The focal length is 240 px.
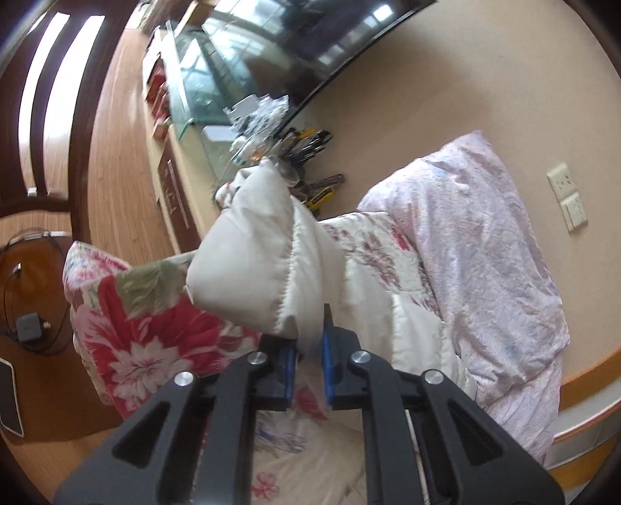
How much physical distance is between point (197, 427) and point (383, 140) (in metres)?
0.763

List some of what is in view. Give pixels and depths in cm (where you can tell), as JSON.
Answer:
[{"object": "jacket", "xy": [264, 264], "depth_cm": 9.4}, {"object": "glass-topped cabinet", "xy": [194, 77]}, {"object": "wooden floor", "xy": [112, 155]}, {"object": "wall socket", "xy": [563, 183]}, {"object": "red floral quilt", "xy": [136, 329], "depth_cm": 11.1}, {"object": "dark screen", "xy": [310, 47]}]

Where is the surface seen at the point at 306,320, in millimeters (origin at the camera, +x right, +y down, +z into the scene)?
(-1, 27, 94)

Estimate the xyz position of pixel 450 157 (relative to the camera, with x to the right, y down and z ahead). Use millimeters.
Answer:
(328, -222, 451)

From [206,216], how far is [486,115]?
2.695 ft

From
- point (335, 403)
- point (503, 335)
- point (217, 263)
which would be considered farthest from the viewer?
point (503, 335)

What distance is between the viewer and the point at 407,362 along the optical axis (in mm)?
220

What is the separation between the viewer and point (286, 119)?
652 millimetres

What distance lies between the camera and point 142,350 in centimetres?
10.9

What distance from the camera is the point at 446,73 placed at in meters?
0.464

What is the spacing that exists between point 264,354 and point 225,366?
84 millimetres

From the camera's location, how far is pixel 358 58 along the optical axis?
1.966 feet

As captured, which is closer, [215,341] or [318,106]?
[215,341]

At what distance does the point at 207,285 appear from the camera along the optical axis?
0.274 feet

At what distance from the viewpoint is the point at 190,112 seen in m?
0.592

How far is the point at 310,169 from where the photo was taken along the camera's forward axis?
0.828m

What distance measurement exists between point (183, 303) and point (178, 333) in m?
0.021

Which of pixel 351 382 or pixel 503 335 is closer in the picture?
pixel 351 382
